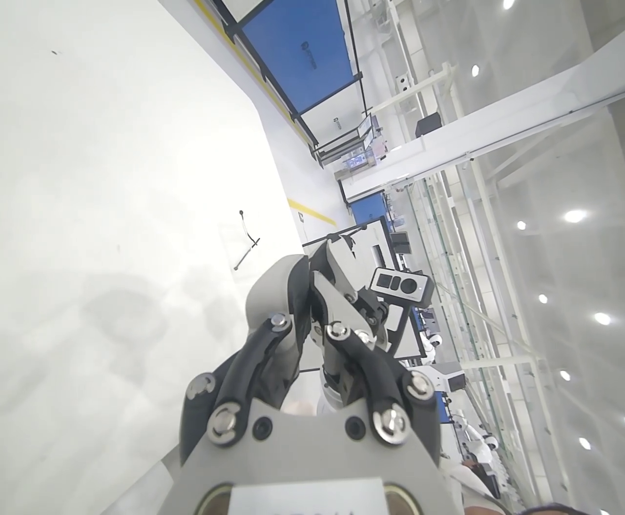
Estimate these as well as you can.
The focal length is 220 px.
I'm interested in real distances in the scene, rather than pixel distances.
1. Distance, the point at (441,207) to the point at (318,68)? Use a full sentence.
The segment joining the point at (441,207) and the point at (318,68) has a length of 323.9 cm.
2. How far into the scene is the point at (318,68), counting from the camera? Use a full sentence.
The estimated depth of the point at (318,68) from the camera is 177.1 cm.
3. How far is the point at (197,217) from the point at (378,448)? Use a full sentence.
The estimated distance from the point at (378,448) to the point at (197,217) is 29.0 cm.
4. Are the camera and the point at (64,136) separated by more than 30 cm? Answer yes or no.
no
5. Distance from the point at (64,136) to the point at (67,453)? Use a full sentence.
From the point at (67,453) to the point at (64,136) it is 22.3 cm.
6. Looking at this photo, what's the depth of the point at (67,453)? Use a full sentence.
From the viewpoint of this photo, the point at (67,453) is 13.3 cm away.
